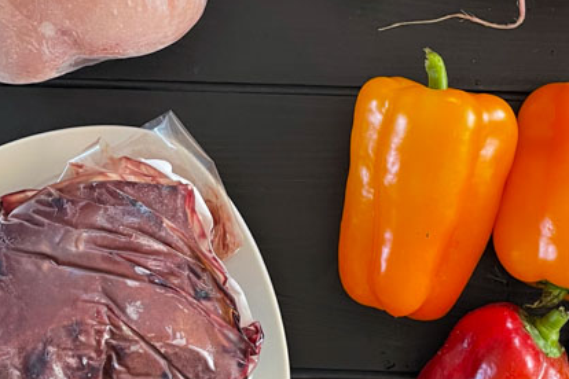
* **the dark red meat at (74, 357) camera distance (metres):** 0.484
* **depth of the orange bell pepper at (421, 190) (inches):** 22.9
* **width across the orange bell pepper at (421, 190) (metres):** 0.082
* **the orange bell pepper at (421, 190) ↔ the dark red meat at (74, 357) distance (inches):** 8.0
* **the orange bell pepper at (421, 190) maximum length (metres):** 0.142
